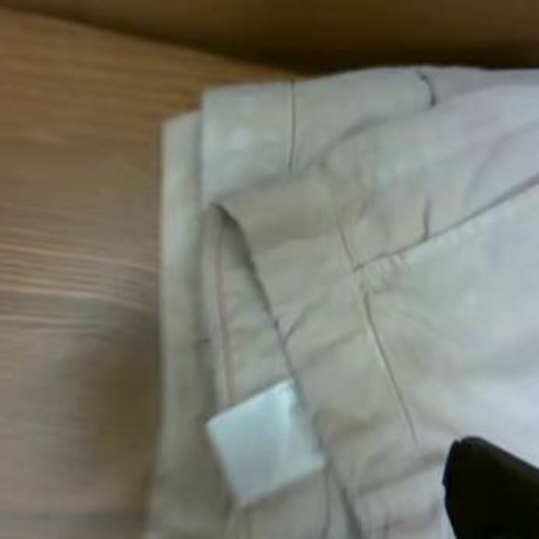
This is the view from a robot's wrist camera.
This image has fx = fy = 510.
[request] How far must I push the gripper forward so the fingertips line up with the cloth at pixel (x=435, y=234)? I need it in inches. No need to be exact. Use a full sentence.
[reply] For the fingertips to be even with the cloth at pixel (x=435, y=234), the arm must advance 5 in.
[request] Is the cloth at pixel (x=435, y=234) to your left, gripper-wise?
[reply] No
